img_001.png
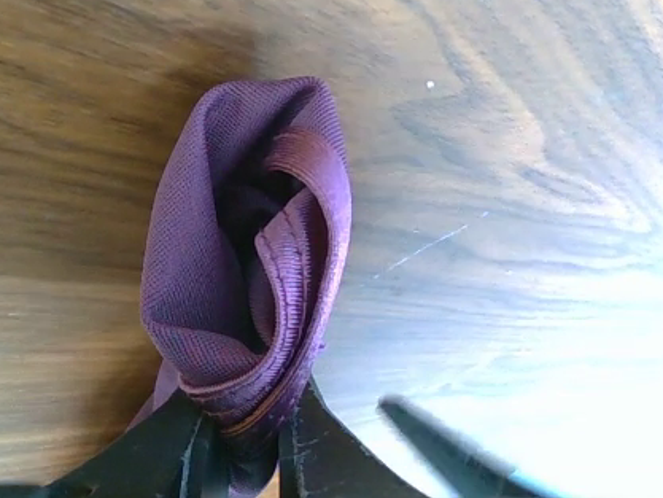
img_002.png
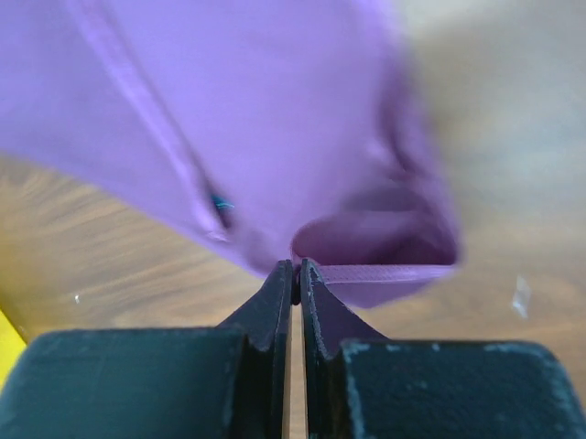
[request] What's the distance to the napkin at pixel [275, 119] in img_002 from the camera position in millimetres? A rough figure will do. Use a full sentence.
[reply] The camera is 225mm from the napkin at pixel [275, 119] in img_002.
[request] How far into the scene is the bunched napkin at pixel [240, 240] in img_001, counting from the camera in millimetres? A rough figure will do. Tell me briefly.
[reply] It's about 119mm away.
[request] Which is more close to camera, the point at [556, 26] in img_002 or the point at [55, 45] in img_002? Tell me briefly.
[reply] The closer one is the point at [556, 26] in img_002.
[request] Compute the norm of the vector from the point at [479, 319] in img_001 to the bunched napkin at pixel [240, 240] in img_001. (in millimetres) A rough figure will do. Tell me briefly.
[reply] It's about 165mm.
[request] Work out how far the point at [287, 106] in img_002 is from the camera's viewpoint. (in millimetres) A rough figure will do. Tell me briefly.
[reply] Its depth is about 218mm.
